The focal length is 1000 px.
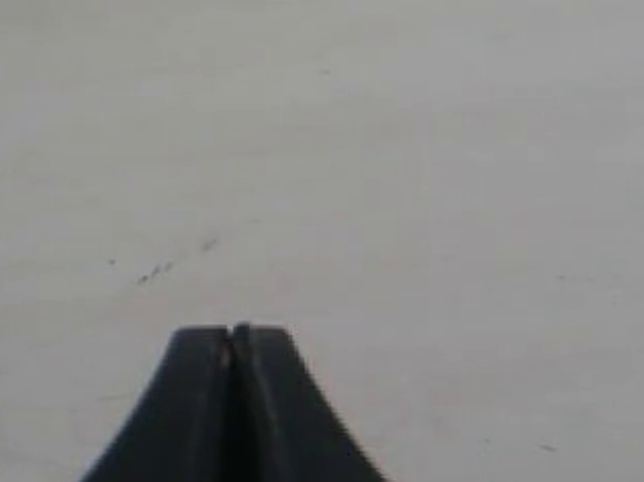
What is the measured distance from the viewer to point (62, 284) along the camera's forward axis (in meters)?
0.380

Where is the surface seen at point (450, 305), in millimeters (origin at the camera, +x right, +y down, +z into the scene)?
(45, 22, 365)

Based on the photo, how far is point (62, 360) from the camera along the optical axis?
35.2 centimetres

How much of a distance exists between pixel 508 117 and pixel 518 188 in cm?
4.9

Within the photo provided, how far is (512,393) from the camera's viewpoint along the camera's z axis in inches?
13.24

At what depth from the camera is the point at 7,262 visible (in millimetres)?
390

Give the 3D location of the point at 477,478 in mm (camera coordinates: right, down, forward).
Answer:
(45, 69, 313)

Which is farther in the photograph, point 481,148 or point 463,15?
point 463,15

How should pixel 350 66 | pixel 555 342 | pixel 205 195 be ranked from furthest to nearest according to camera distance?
pixel 350 66 > pixel 205 195 > pixel 555 342

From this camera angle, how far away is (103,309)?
37.0cm

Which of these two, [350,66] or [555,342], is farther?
[350,66]

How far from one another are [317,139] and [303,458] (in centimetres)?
35.7

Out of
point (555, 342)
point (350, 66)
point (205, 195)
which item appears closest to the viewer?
point (555, 342)

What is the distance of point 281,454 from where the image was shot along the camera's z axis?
3.51 inches

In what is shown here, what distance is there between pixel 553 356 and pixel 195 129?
0.190 meters

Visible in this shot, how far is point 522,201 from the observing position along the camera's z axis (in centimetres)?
40.4

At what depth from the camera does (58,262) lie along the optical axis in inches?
15.31

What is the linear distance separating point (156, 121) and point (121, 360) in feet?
0.468

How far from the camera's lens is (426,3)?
20.61 inches

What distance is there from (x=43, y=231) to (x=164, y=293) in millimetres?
66

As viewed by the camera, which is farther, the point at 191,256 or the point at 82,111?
the point at 82,111

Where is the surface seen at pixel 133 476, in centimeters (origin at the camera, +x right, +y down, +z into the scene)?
(-1.5, 1.9, 8.3)

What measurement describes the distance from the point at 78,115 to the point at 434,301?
199mm
